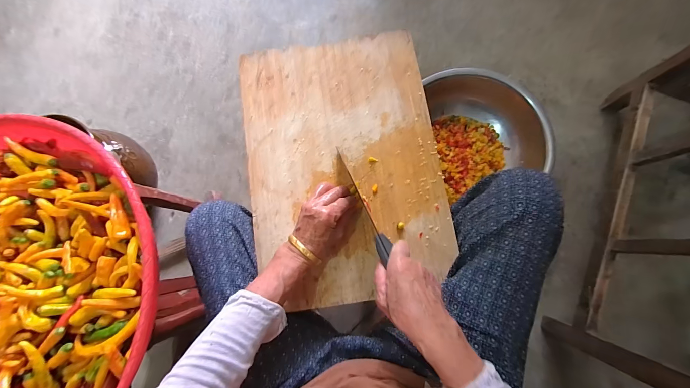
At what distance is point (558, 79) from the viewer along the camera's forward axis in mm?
810

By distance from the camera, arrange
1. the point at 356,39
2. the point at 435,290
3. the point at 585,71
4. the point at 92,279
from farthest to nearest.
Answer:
1. the point at 585,71
2. the point at 356,39
3. the point at 92,279
4. the point at 435,290

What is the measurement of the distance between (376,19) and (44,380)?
102.7cm

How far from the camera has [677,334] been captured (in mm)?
661

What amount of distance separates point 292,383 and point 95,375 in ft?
0.77

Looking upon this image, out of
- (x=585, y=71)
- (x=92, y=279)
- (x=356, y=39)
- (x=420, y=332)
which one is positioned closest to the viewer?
(x=420, y=332)

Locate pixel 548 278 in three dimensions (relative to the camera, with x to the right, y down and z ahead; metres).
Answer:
(0.498, 0.207, 0.709)

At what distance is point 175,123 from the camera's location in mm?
857

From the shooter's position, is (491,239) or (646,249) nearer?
(491,239)

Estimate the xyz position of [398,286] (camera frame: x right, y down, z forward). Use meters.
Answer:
(0.060, 0.103, 0.325)

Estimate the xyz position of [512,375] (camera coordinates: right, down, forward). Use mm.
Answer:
(208, 225, 360)

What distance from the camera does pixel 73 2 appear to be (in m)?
0.93

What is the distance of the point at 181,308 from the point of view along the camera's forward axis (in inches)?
19.35

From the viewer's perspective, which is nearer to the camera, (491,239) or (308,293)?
(491,239)

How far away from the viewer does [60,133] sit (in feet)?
1.25

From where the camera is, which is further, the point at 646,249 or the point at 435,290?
the point at 646,249

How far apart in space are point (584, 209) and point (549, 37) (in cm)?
50.0

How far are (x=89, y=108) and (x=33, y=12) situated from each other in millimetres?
424

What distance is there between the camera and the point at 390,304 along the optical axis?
1.077 feet

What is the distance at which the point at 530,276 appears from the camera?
1.171 ft

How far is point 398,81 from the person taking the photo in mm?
504

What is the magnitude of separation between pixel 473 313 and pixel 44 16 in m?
1.46

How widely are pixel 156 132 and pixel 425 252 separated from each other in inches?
32.94
